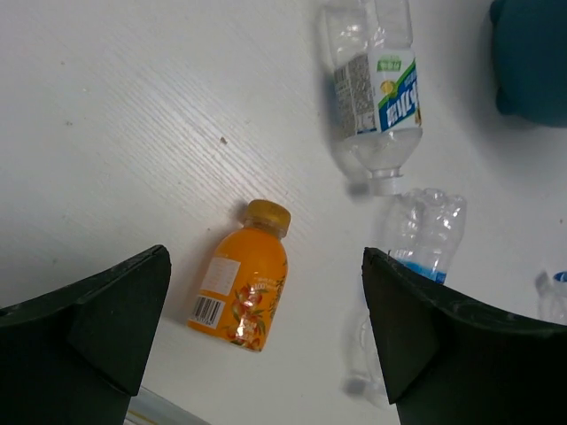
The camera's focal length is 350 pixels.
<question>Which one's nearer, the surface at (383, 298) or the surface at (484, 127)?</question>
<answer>the surface at (383, 298)</answer>
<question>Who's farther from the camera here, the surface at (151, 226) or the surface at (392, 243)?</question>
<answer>the surface at (392, 243)</answer>
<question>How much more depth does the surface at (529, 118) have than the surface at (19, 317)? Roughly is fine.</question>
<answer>359mm</answer>
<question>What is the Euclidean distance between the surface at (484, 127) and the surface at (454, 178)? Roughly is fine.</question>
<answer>83mm</answer>
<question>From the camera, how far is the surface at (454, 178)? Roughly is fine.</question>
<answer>423mm</answer>
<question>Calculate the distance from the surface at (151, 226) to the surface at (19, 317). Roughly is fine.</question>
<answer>222mm</answer>
